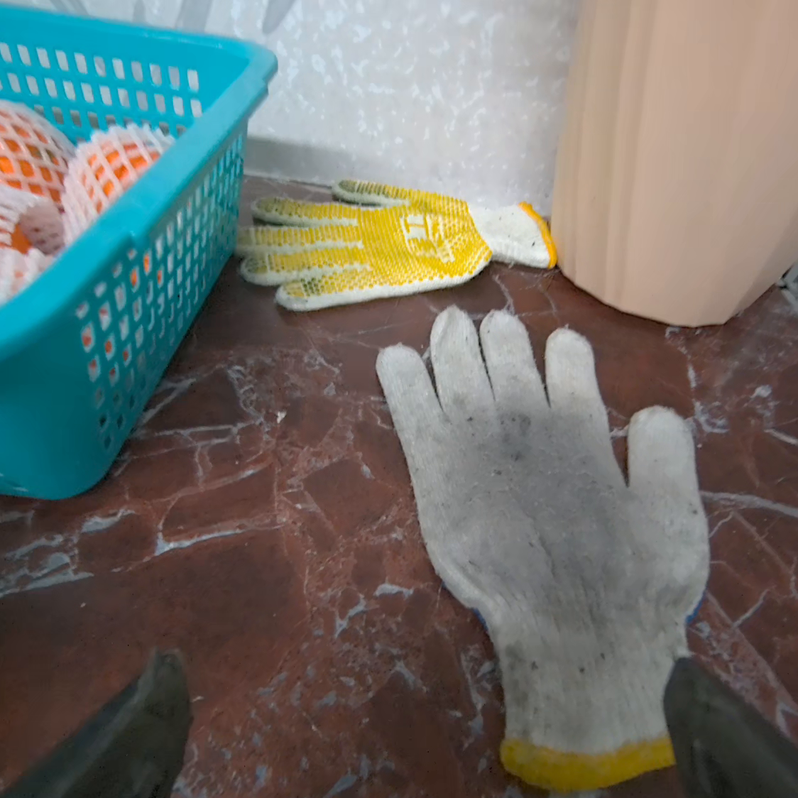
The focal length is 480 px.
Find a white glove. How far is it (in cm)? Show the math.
Position in the image: (546, 522)
Endpoints: (508, 311), (638, 774)
Span in pixels = sqrt((638 - 508)^2 + (774 - 311)^2) = 481 px
Real span: about 22.0 cm
Distance = focal length * real span / span in pixels = 480 * 22.0 / 481 = 22.0 cm
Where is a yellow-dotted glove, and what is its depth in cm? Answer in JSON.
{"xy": [383, 241], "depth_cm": 34.0}
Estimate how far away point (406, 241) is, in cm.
34.2
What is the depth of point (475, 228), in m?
0.354
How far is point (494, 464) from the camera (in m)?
0.226
